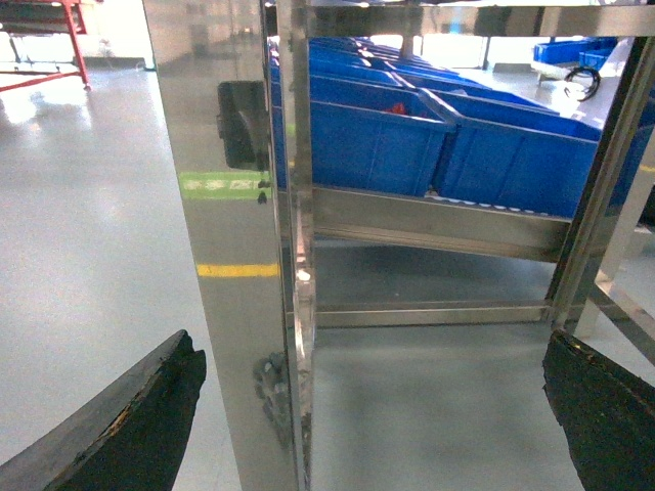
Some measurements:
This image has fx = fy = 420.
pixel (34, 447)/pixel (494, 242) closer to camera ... pixel (34, 447)
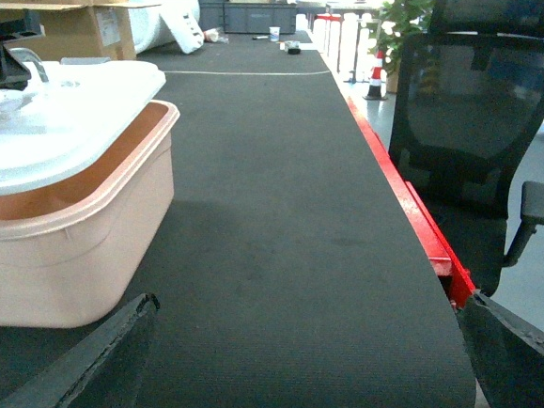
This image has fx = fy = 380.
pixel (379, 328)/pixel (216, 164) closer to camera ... pixel (379, 328)
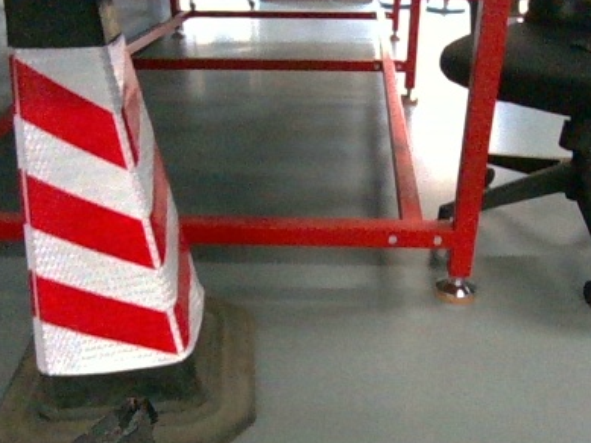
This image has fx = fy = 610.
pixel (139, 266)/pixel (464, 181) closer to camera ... pixel (139, 266)
